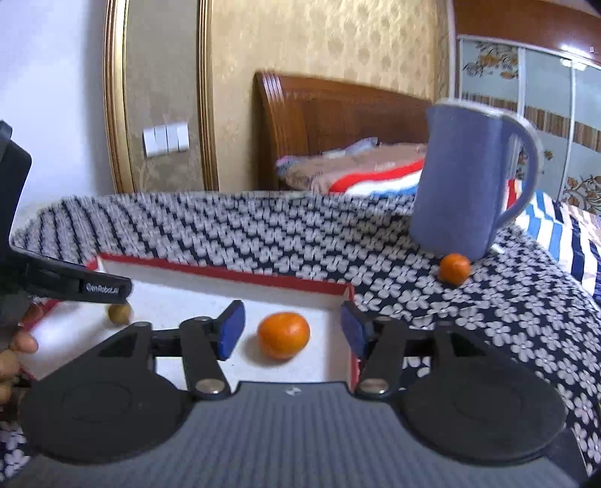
How far into the scene is the surface at column 145, row 84, counting from the camera?
Answer: Roughly 791 millimeters.
How much greater is the camera distance to the surface at column 438, row 97 than to the surface at column 381, row 246?
Answer: Roughly 1782 millimeters.
camera to the surface at column 410, row 160 distance pls
Answer: Roughly 1392 millimeters.
Please compare the surface at column 185, row 317 and the surface at column 470, row 241 and say which is nearer to the camera.
Answer: The surface at column 185, row 317.
At what distance from the camera does the surface at column 418, row 346 appear?
Answer: Roughly 79 millimeters.
Let me check the distance from the surface at column 438, row 97 to the surface at column 410, row 160.
Answer: Roughly 1452 millimeters.
